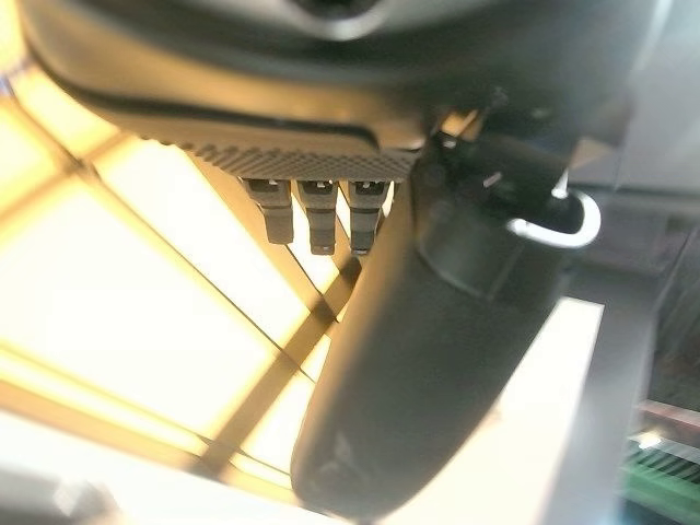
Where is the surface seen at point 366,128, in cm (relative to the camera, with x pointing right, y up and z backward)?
(0.0, 2.7, -6.0)

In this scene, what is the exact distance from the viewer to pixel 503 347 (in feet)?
0.201

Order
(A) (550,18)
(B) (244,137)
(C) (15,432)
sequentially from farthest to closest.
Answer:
(C) (15,432) > (B) (244,137) > (A) (550,18)

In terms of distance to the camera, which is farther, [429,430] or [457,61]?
[429,430]

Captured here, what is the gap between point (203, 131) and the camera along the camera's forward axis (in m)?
0.064

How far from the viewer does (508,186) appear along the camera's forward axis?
5.7 centimetres

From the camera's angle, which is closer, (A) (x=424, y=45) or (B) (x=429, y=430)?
(A) (x=424, y=45)

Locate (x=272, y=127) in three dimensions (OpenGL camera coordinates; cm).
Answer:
(-1.7, 2.7, -6.1)

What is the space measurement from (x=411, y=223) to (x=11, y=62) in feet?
1.719

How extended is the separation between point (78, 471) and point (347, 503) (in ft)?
1.453

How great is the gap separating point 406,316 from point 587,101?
4.7cm

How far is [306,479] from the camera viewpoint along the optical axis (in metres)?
0.093

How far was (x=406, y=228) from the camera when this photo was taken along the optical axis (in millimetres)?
64

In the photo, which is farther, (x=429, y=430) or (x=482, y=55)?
(x=429, y=430)

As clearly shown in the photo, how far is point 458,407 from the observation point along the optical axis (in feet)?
0.223

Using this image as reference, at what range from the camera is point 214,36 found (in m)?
0.046

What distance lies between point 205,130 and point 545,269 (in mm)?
67

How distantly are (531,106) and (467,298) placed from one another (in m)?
0.033

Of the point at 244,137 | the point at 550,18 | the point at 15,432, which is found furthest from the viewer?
the point at 15,432

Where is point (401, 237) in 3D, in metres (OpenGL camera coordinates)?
(0.007, 0.007, -0.065)

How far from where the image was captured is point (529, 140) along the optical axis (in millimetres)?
56

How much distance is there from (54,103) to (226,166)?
1.552ft

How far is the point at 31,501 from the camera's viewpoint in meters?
0.298
